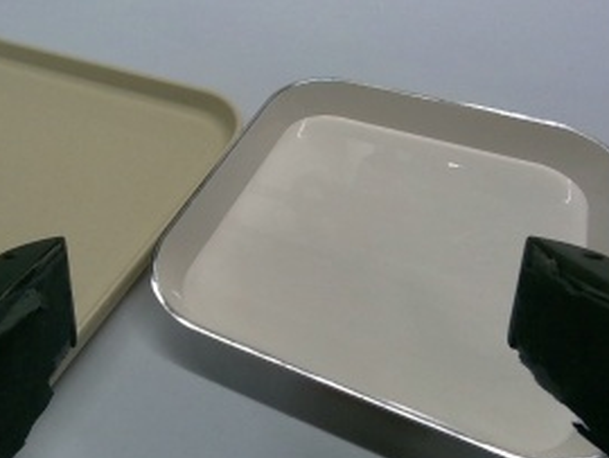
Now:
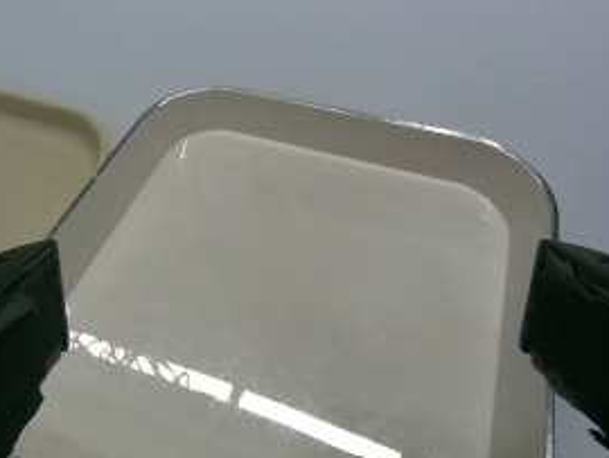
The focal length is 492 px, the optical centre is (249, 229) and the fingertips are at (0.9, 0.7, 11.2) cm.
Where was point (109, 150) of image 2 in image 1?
[242, 127]
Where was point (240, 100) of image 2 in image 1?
[351, 89]
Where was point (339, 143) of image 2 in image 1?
[435, 128]
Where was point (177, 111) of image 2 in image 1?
[295, 97]
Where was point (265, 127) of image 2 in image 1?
[370, 113]
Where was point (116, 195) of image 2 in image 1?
[243, 167]
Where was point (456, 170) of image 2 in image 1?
[539, 153]
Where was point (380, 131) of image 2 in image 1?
[473, 118]
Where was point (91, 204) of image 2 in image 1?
[224, 174]
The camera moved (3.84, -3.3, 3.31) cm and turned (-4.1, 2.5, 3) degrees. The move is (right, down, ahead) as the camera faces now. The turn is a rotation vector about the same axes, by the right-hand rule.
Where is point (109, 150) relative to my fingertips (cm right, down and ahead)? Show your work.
In image 1: (242, 127)
Lens distortion: small
Corrected for the turn = (242, 127) rotated by (4.1, -2.5, -3) degrees = (214, 91)
Disparity in x = 214 - 109 = 105 px
Pixels from centre = 214 - 249 = -35 px
Depth = (focal length · move right - pixels from centre · move ahead) / disparity = (492 · 3.84 - (-35) · 3.31) / 105 = (1889.28 - (-115.85)) / 105 = 2005.13 / 105 = 19.1 cm
Right of the camera = (x - centre x) · depth / focal length = (109 - 249) · 19.1 / 492 = -5.4 cm
Down from the camera = (y - centre y) · depth / focal length = (150 - 229) · 19.1 / 492 = -3.1 cm
Offset = (right, down, depth) - fingertips = (-5.4, -3.1, 19.1) - (0.9, 0.7, 11.2) = (-6.3, -3.8, 7.9) cm
If I closed now, would that point be between the fingertips? no
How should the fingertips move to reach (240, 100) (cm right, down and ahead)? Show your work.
In image 1: (351, 89)
Lens distortion: small
Corrected for the turn = (351, 89) rotated by (4.1, -2.5, -3) degrees = (322, 47)
Disparity in x = 322 - 240 = 82 px
Pixels from centre = 322 - 249 = 73 px
Depth = (focal length · move right - pixels from centre · move ahead) / disparity = (492 · 3.84 - 73 · 3.31) / 82 = (1889.28 - 241.63) / 82 = 1647.65 / 82 = 20.1 cm
Right of the camera = (x - centre x) · depth / focal length = (240 - 249) · 20.1 / 492 = -0.4 cm
Down from the camera = (y - centre y) · depth / focal length = (100 - 229) · 20.1 / 492 = -5.3 cm
Offset = (right, down, depth) - fingertips = (-0.4, -5.3, 20.1) - (0.9, 0.7, 11.2) = (-1.3, -6.0, 8.9) cm
If I closed now, would that point be between the fingertips? no
